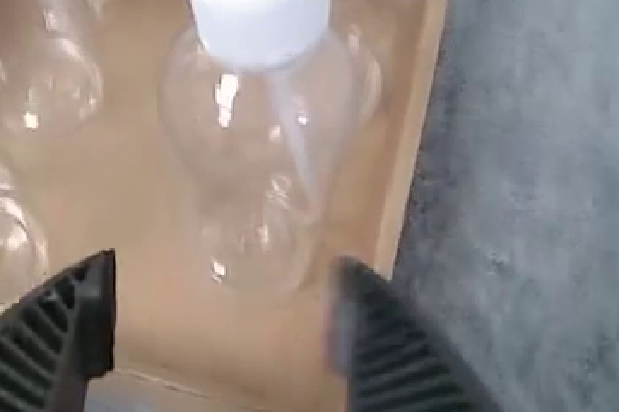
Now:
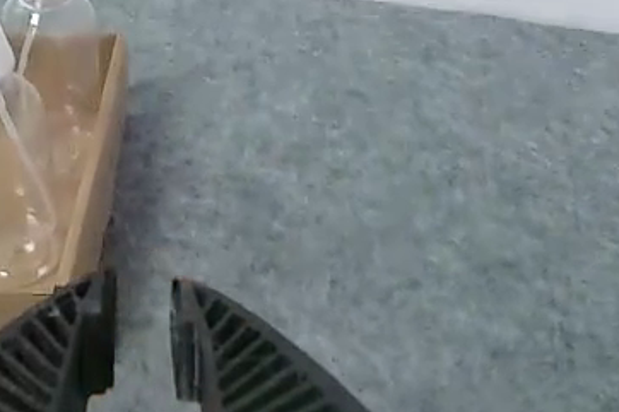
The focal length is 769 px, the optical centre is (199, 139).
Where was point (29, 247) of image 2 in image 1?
[263, 234]
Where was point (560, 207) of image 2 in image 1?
out of view
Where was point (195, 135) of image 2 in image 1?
[530, 69]
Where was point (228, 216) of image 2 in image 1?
[580, 228]
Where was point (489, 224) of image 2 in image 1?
out of view
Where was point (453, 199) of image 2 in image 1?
out of view
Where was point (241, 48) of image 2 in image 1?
out of view
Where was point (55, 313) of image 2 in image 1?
on the gripper
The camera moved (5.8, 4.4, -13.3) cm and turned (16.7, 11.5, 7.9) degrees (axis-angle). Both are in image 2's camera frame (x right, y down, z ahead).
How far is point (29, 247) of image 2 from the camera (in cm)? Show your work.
In image 1: (263, 234)
Lens distortion: small
With the camera's turn undone = (263, 234) rotated by (-16.7, -11.5, -7.9) degrees = (136, 478)
Shift in y = 478 - 247 = 231 px
Pixels from centre = 478 - 139 = 339 px
Depth = (focal length * move down - pixels from centre * move ahead) / shift = (769 * 4.4 - 339 * (-13.3)) / 231 = (3383.6 - (-4508.7)) / 231 = 7892.3 / 231 = 34.2 cm
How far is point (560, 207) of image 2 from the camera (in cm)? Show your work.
In image 1: out of view, so can't triangulate
Depth ≈ 37.1 cm
